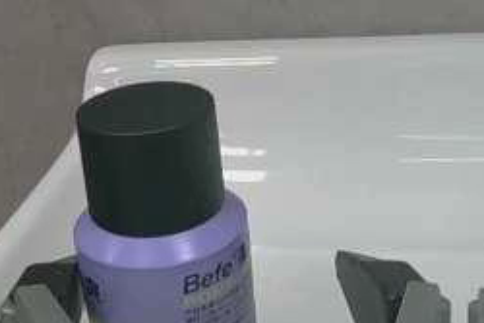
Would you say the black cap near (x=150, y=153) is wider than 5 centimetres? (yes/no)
no
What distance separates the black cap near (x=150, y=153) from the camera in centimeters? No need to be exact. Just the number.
17
